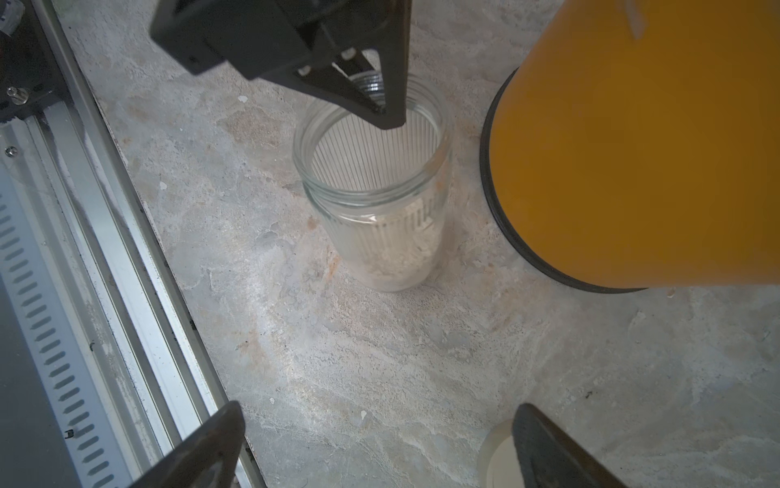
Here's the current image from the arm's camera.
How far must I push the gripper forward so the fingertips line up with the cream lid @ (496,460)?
It's 7.3 cm.
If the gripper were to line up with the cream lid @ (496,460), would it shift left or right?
right
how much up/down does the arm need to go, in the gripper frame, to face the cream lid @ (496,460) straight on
Shift 15.9 cm down to line up.
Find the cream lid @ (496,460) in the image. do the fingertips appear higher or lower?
The fingertips are higher in the image.
